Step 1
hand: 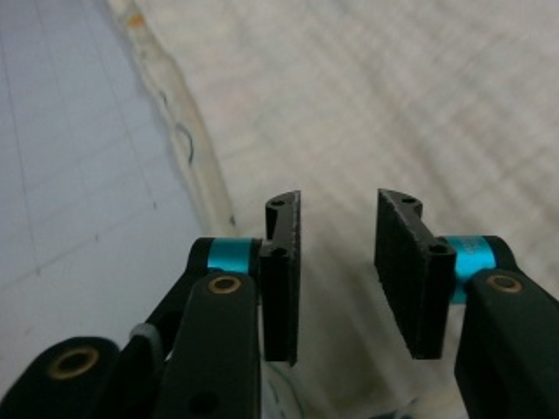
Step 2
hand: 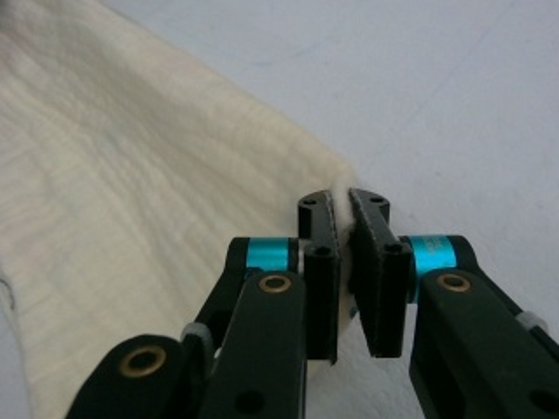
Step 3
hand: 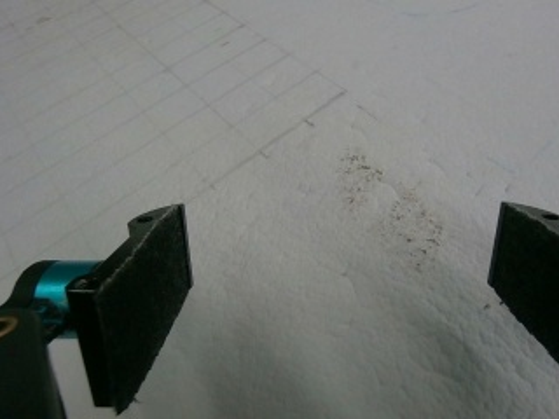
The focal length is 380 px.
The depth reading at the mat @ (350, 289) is 116 mm.
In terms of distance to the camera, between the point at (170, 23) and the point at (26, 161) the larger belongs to the point at (170, 23).
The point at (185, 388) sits 109 mm from the camera.
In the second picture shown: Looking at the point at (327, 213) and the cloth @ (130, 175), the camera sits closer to the point at (327, 213).
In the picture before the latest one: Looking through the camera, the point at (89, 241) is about 183 mm away.
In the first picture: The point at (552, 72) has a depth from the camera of 129 mm.
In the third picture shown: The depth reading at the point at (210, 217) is 139 mm.
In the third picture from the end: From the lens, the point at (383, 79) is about 144 mm away.
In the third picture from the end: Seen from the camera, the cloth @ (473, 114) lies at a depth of 129 mm.
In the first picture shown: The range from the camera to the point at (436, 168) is 123 mm.
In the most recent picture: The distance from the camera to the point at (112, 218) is 146 mm.
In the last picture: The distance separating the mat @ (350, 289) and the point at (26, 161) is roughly 151 mm.
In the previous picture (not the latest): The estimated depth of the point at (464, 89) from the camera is 161 mm.
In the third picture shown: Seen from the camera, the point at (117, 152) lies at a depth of 166 mm.
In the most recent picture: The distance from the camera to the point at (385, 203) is 131 mm.
